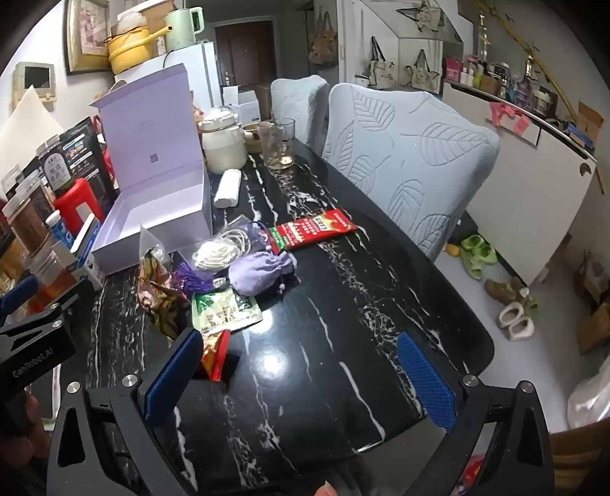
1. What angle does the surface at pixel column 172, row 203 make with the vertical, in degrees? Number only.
88
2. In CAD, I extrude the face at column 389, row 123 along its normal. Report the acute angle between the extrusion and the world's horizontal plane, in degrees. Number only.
32
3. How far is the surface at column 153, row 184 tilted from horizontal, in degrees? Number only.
84
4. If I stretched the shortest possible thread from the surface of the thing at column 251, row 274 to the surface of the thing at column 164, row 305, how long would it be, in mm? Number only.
61
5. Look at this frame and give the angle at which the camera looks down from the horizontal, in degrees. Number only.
44
